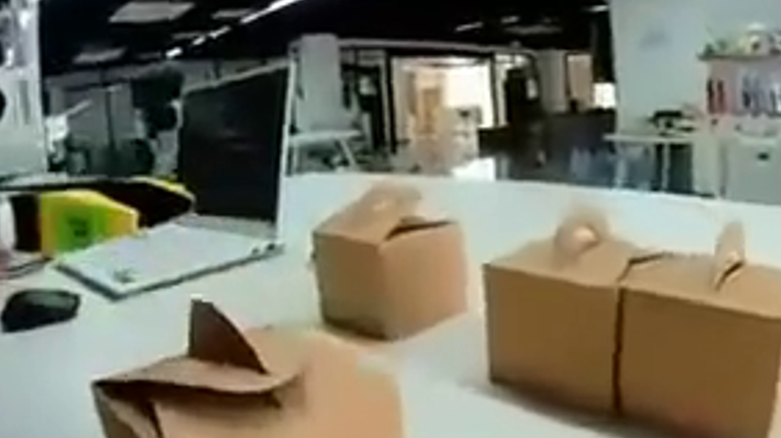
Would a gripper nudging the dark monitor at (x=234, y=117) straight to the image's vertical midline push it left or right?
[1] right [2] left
[1] right

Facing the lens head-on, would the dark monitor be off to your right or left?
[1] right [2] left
[1] right

